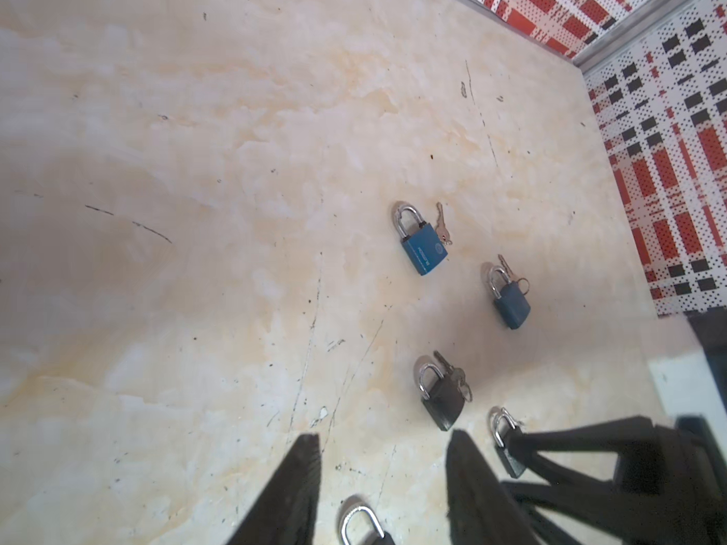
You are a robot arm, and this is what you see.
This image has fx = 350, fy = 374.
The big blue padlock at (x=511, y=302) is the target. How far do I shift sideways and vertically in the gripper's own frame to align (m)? The gripper should go 0.14 m right and 0.12 m down.
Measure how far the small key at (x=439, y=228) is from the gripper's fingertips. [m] The small key at (x=439, y=228) is 0.28 m away.
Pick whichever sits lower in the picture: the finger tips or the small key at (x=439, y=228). In the picture, the finger tips appear lower than the small key at (x=439, y=228).
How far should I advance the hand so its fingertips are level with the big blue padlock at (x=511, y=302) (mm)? Approx. 246 mm.
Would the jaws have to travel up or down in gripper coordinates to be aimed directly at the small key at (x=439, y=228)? For pointing at the small key at (x=439, y=228), the required vertical shift in the tool frame is down.
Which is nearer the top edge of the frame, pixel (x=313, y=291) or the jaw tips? Pixel (x=313, y=291) is nearer the top of the frame than the jaw tips.
